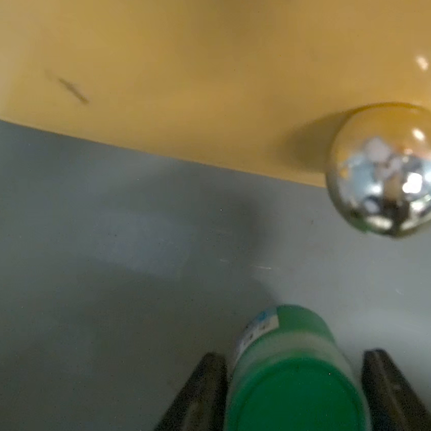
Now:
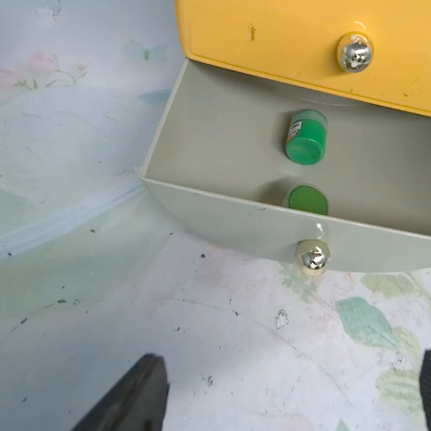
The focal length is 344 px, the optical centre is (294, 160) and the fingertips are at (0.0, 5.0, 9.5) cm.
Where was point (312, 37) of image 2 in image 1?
[255, 116]
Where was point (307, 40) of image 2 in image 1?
[242, 120]
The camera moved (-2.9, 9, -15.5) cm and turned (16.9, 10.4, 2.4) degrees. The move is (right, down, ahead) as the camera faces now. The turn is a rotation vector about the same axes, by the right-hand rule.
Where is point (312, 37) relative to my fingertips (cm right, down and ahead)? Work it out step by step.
Match in image 1: (255, 116)
Lens distortion: small
With the camera's turn undone = (255, 116) rotated by (-16.9, -10.4, -2.4) degrees = (189, 222)
Shift in y = 222 − 37 = 185 px
Pixels from centre = 222 − 160 = 62 px
Depth = (focal length × move down − pixels from centre × move ahead) ÷ shift = (344 × 9 − 62 × (-15.5)) ÷ 185 = (3096 − (-961)) ÷ 185 = 4057 ÷ 185 = 21.9 cm
Right of the camera ≈ 1.1 cm
Down from the camera ≈ -7.4 cm
From the fingertips = (right, down, depth) − fingertips = (1.1, -7.4, 21.9) − (0.0, 5.0, 9.5) = (1.1, -12.4, 12.4) cm
Between the fingers? no
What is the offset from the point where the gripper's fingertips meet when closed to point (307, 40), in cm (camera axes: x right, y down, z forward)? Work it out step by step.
Match in image 1: (242, 120)
Lens distortion: small
With the camera's turn undone = (242, 120) rotated by (-16.9, -10.4, -2.4) degrees = (175, 227)
Shift in y = 227 − 40 = 187 px
Pixels from centre = 227 − 160 = 67 px
Depth = (focal length × move down − pixels from centre × move ahead) ÷ shift = (344 × 9 − 67 × (-15.5)) ÷ 187 = (3096 − (-1038.5)) ÷ 187 = 4134.5 ÷ 187 = 22.1 cm
Right of the camera ≈ 0.8 cm
Down from the camera ≈ -7.3 cm
From the fingertips = (right, down, depth) − fingertips = (0.8, -7.3, 22.1) − (0.0, 5.0, 9.5) = (0.8, -12.3, 12.6) cm
Between the fingers? no
